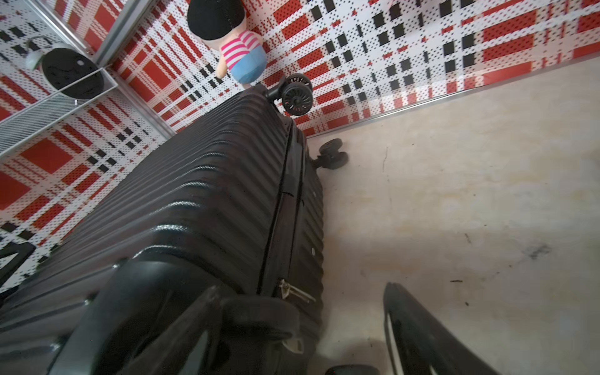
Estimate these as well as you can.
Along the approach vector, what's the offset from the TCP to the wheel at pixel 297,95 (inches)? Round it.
Close to 12 inches.

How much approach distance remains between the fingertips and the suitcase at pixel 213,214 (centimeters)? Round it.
The suitcase at pixel 213,214: 8 centimeters.

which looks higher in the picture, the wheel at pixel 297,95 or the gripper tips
The wheel at pixel 297,95 is higher in the picture.

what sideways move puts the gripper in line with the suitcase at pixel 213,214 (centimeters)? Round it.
Roughly 7 centimeters left for the suitcase at pixel 213,214.

